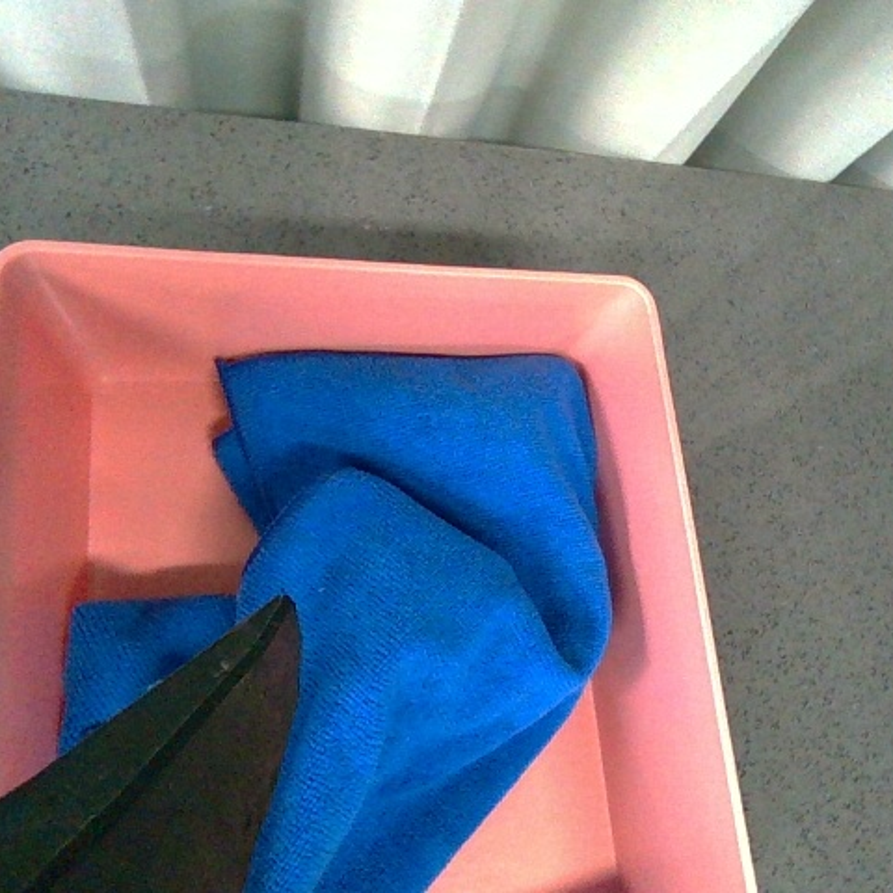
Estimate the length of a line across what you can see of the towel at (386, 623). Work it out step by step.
Actual span: about 21.5 cm
Opposite edges: (73, 618), (611, 627)
Apparent span = sqrt((611 - 73)^2 + (627 - 618)^2) = 538 px
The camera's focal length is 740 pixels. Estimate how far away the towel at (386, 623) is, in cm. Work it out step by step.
Depth = focal length * actual span / apparent span = 740 * 21.5 / 538 = 29.6 cm
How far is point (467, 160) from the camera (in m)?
0.443
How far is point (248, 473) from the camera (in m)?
0.334
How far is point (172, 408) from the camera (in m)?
0.342
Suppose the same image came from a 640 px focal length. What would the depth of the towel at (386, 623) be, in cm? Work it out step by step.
Depth = focal length * actual span / apparent span = 640 * 21.5 / 538 = 25.6 cm
